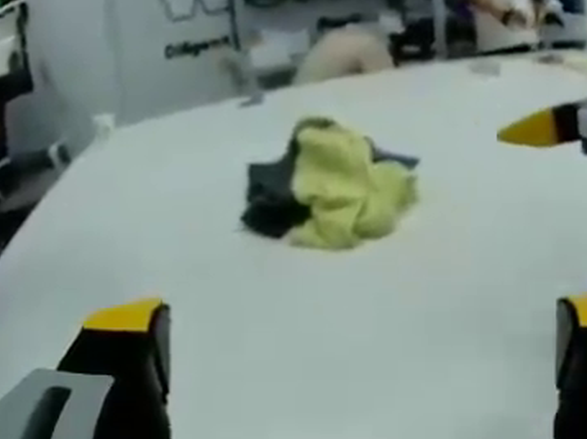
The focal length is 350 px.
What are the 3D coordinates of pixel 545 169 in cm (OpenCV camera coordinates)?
(36.2, -5.9, 40.6)

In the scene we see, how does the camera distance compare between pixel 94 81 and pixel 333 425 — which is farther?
pixel 94 81

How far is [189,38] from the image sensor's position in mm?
2394

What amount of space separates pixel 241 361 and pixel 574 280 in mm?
294

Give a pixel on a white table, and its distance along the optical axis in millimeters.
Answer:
(363,315), 280 millimeters

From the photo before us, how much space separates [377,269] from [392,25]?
8.668 feet

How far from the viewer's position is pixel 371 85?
1014 mm

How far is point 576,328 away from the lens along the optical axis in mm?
69

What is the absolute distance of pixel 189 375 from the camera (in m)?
0.252

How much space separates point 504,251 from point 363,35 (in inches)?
62.03

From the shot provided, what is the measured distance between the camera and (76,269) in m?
0.392

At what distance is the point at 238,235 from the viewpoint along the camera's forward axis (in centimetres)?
41.7

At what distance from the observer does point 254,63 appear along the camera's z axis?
2.043 metres

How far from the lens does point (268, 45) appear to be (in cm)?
209.0

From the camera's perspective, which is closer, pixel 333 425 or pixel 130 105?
pixel 333 425

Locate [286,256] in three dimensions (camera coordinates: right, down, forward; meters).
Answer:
(-0.008, 0.039, 0.367)

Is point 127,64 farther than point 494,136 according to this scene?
Yes

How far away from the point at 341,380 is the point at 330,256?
0.148m
